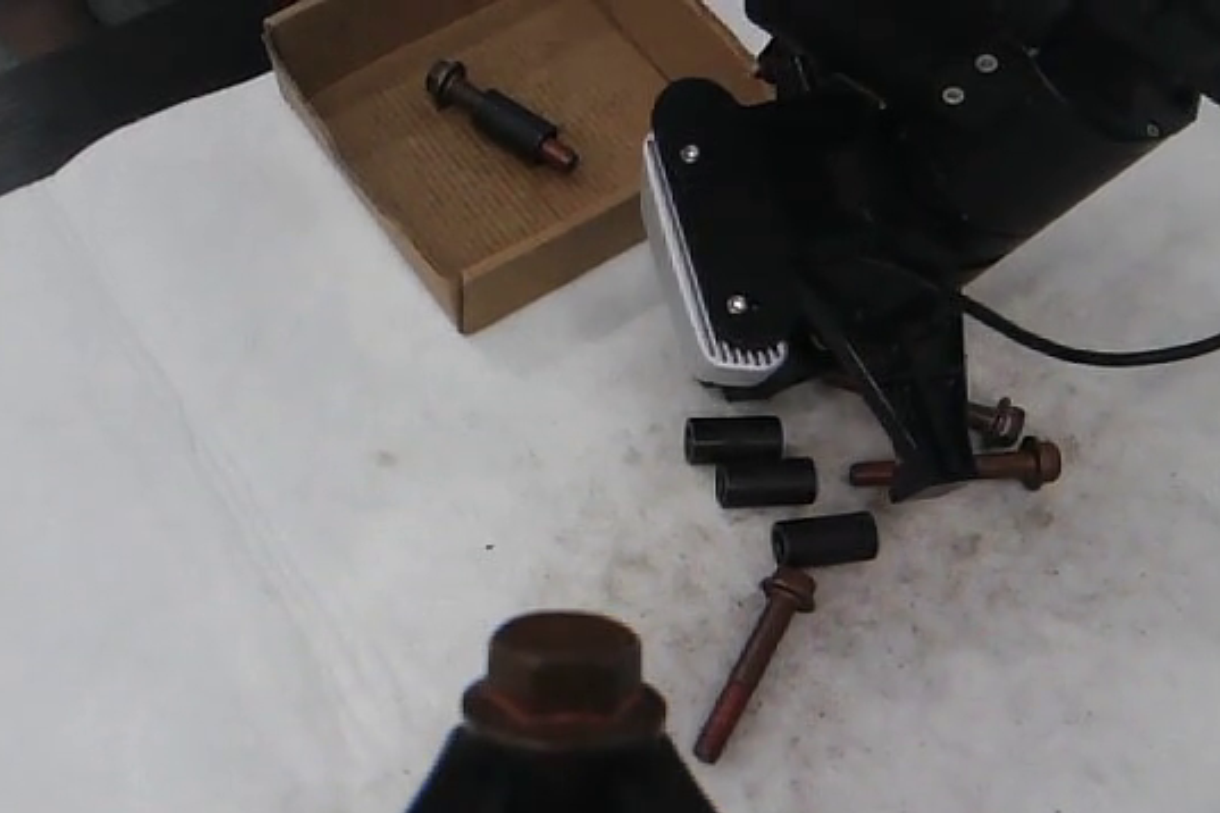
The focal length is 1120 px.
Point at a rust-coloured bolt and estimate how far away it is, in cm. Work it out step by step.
Location: (791, 589)
Edge pixels: (696, 743), (802, 573)
Apparent size = √((802 - 696)² + (743 - 573)²) = 200 px
Physical size ≈ 6.9 cm
Distance from the camera = focal length × physical size / apparent size = 1120 × 6.9 / 200 = 38.6 cm
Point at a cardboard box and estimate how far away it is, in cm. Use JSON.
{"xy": [494, 228], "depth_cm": 46.7}
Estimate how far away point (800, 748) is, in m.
0.381
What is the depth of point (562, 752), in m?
0.098
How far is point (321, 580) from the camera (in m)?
0.401
